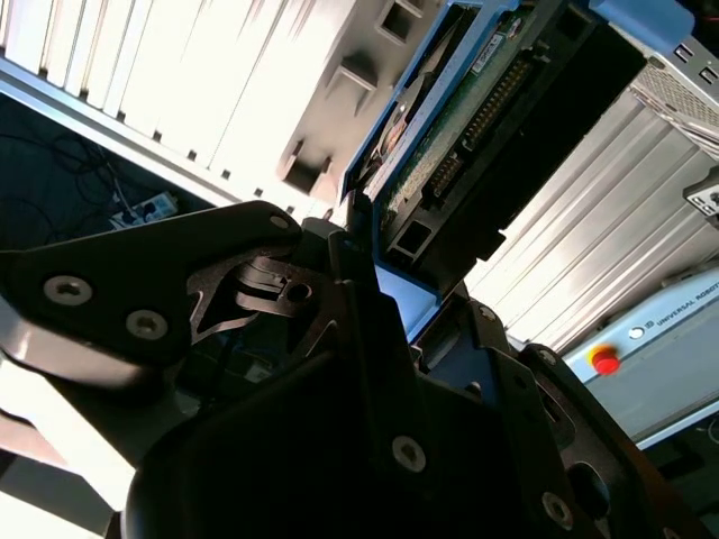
The camera is separated from the spot at (272, 255) by 106 mm.
The depth offset of the spot at (207, 27) relative to the spot at (183, 263) is 323 mm.
Relative to the spot at (151, 411), the spot at (266, 179) is further back by 419 mm.
The spot at (715, 153) is at a depth of 417 mm.
